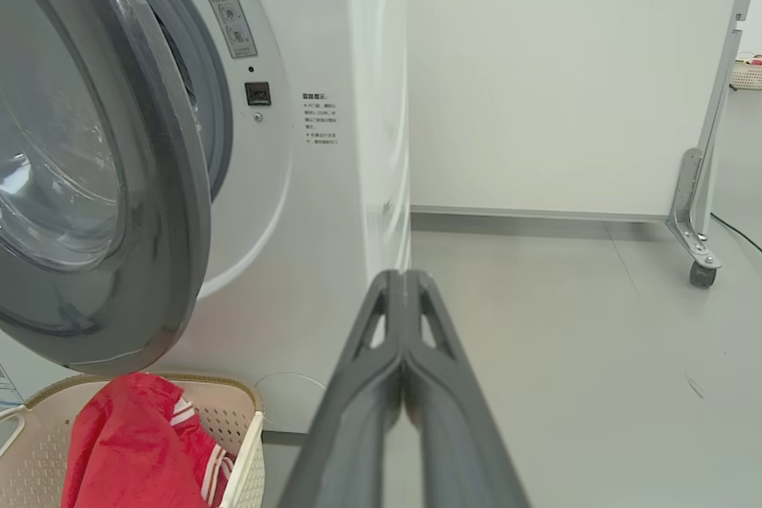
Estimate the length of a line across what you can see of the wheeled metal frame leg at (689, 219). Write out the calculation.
Real span: about 26.4 cm
Opposite edges: (681, 164), (700, 286)
Apparent span = sqrt((700 - 681)^2 + (286 - 164)^2) = 123 px
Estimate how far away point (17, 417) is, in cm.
54.3
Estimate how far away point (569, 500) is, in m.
0.594
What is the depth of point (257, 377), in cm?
61.1
